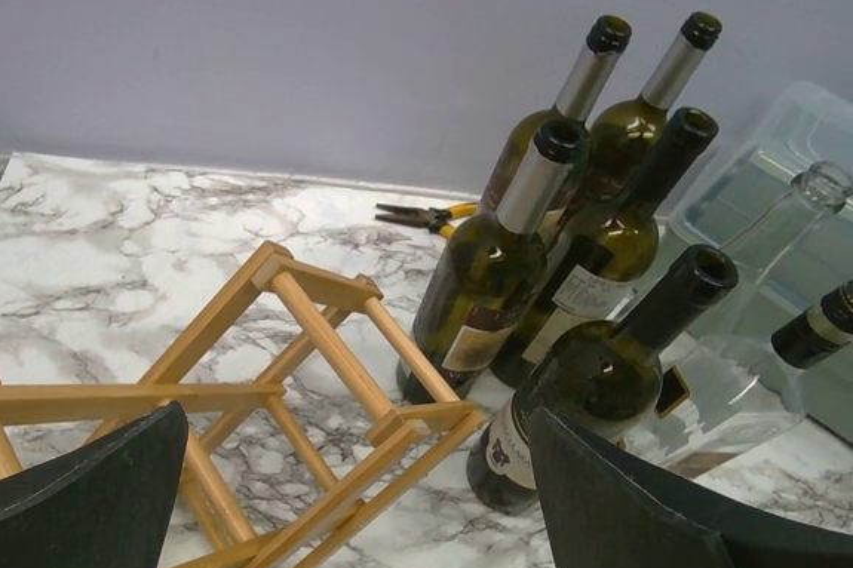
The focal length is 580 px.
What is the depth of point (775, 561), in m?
0.057
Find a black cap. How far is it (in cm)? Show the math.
Position in the image: (610, 36)
Endpoints: (589, 34), (631, 34)
Size in pixels = 631 - 589 = 42 px
True size: about 2.8 cm
Distance = focal length * true size / size in pixels = 580 * 2.8 / 42 = 38.7 cm
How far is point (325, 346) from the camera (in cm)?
29.2
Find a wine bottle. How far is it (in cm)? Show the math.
Position in the image: (607, 245)
Endpoints: (570, 221), (640, 275)
Size in pixels = sqrt((640 - 570)^2 + (275 - 221)^2) = 88 px
True size: about 6.6 cm
Distance = focal length * true size / size in pixels = 580 * 6.6 / 88 = 43.5 cm
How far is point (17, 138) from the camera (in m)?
0.623
